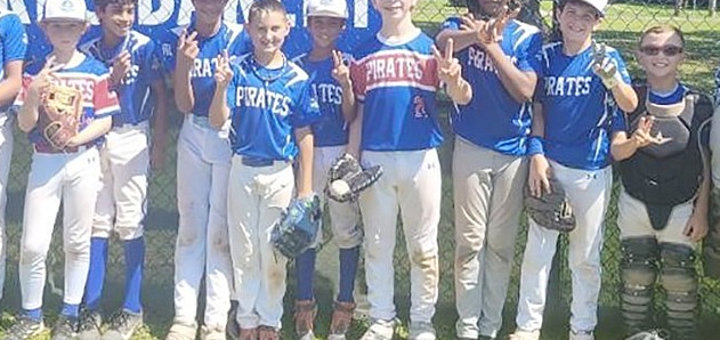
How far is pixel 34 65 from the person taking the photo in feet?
14.3

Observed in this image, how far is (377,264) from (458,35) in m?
1.03

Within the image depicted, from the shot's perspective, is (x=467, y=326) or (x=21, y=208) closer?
(x=467, y=326)

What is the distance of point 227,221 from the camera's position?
13.8ft

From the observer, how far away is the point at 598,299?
14.5 feet

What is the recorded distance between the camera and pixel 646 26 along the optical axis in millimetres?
4406

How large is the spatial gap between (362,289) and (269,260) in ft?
2.17

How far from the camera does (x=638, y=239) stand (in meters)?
3.99

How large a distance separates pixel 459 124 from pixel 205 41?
115 cm

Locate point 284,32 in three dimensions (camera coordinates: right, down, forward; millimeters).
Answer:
(-310, -567, 4055)

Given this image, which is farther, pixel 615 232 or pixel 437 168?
pixel 615 232

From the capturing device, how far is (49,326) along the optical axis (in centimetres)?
455

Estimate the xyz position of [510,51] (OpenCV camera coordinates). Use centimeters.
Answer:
(60, -47, 394)

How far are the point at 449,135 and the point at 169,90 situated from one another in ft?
4.18

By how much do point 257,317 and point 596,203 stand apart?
1.52 m

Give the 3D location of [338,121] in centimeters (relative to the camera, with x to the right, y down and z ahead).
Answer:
(-9, -21, 418)

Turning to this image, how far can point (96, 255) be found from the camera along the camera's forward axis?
14.4 ft

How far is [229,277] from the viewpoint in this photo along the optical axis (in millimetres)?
4364

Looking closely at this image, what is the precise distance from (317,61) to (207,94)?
49 centimetres

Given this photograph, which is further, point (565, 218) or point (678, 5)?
point (678, 5)

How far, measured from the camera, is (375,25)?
4702 millimetres
